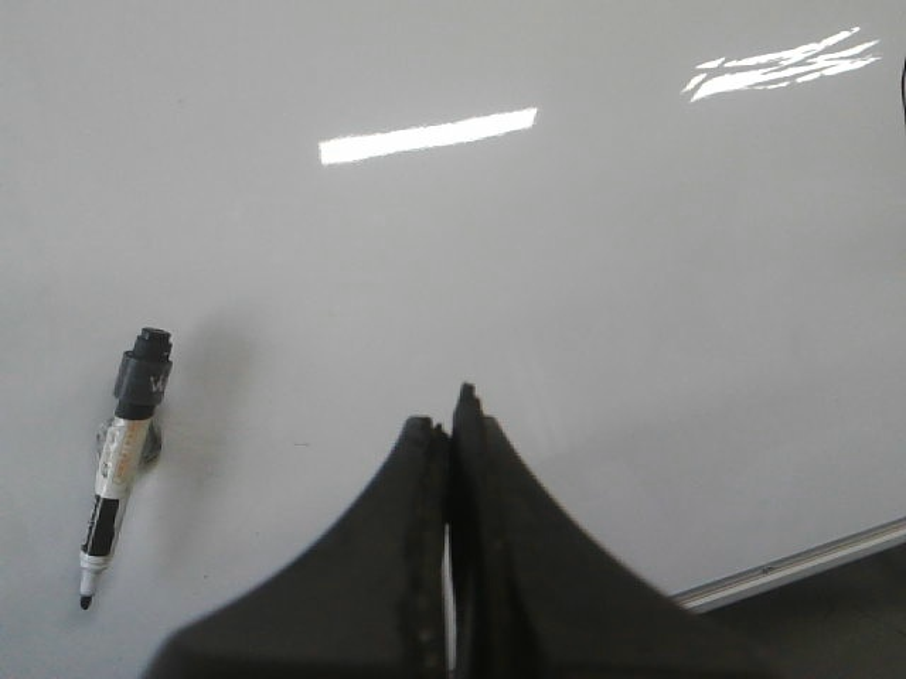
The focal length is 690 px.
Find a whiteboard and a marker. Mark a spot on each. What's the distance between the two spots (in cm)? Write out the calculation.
Whiteboard: at (658, 275), depth: about 40.8 cm
Marker: at (146, 367), depth: about 32.3 cm
Difference in the image plane: about 26.6 cm
Depth difference = 40.8 - 32.3 = 8.5 cm
Straight-line distance = sqrt(difference in the image plane^2 + depth difference^2) = sqrt(26.6^2 + 8.5^2) = 27.9 cm
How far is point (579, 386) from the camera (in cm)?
40.7
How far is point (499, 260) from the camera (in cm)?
38.6
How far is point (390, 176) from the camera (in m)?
0.367
